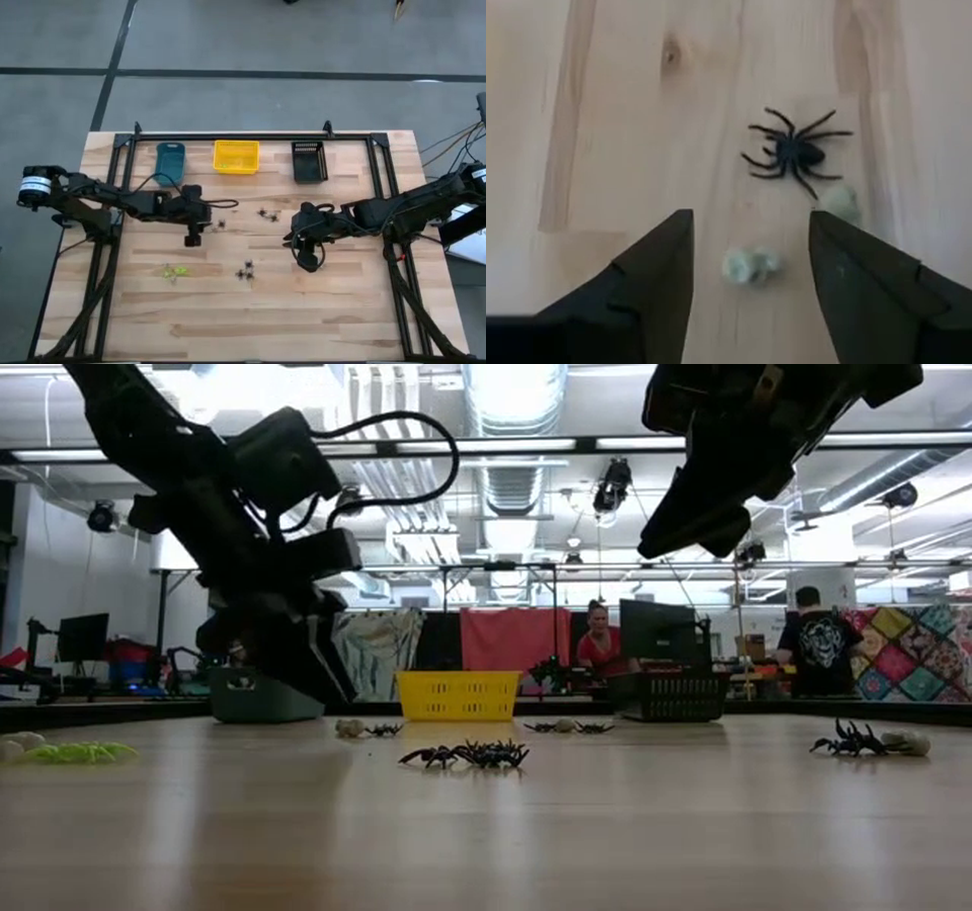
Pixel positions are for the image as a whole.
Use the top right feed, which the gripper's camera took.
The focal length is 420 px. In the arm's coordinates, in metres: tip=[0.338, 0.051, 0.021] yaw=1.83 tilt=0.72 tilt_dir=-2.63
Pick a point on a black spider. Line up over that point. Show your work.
Black spider: at (791, 152)
Where the gripper would land: (765, 243)
Error right in the image ≈ 0.011 m
Error up in the image ≈ 0.028 m
Image right, in the arm's axes = (cos(yaw), sin(yaw)) = (cos(1.83), sin(1.83)) = (-0.256, 0.967)
Image up, in the arm's axes = (-sin(yaw), cos(yaw)) = (-0.967, -0.256)
Move = error right × image right + error up × image up = 0.011 × (-0.256, 0.967) + 0.028 × (-0.967, -0.256) = (-0.030, 0.003) m
New position = tip + move = (0.338, 0.051) + (-0.030, 0.003) = (0.308, 0.054) m
Distance to move = √((-0.030)² + 0.003²) = 0.030 m
Already lined up (within 0.02 m)? 0.030 ≥ 0.02, so no
